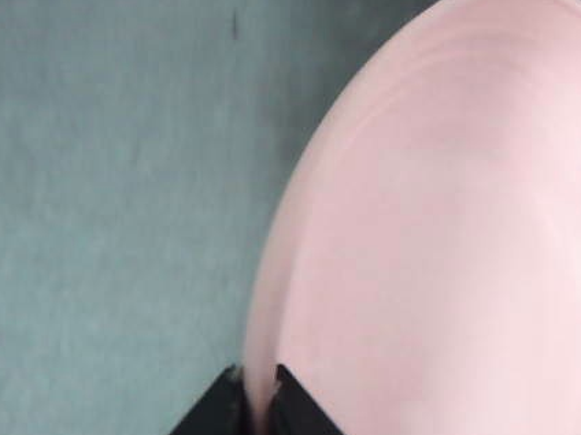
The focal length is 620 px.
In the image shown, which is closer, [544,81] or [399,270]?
[399,270]

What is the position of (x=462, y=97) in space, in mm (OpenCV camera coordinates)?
(46, -32, 171)

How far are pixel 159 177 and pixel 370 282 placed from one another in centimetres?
27.6

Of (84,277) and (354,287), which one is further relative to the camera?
(84,277)

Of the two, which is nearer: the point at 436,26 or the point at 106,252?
the point at 436,26

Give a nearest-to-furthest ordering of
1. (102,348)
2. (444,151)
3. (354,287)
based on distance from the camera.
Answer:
1. (354,287)
2. (444,151)
3. (102,348)

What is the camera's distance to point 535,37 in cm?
17.9

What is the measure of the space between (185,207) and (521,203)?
0.252m

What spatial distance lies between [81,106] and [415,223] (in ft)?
1.019

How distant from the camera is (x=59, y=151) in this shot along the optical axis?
410 millimetres

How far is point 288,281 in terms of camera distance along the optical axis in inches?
4.60

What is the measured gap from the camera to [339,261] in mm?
147

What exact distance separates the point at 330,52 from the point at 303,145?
65 mm

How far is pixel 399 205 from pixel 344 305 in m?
0.033

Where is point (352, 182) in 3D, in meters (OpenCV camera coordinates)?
(0.015, -0.008, 0.152)

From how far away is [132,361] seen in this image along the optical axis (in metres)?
0.391

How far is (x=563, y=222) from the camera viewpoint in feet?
0.673

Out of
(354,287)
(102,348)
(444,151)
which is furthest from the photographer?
(102,348)

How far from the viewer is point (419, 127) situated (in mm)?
165

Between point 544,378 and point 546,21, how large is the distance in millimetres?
109

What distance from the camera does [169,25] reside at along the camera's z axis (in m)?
0.420

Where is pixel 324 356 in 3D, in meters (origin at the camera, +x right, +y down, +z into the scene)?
(0.007, 0.031, 0.137)

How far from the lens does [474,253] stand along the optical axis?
0.181m
